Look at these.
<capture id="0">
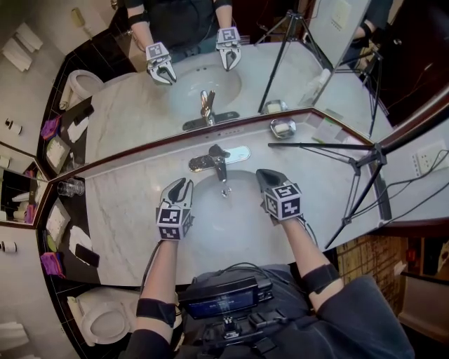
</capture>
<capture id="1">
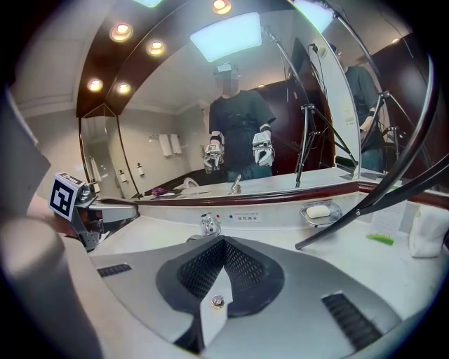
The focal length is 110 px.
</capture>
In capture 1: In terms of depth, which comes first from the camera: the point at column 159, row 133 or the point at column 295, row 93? the point at column 295, row 93
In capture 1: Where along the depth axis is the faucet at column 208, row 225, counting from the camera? 0.9 ft
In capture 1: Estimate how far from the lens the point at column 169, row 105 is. 5.1 ft
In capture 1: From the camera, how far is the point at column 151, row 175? 4.5 ft
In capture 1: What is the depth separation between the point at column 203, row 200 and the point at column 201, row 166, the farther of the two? 5.5 ft
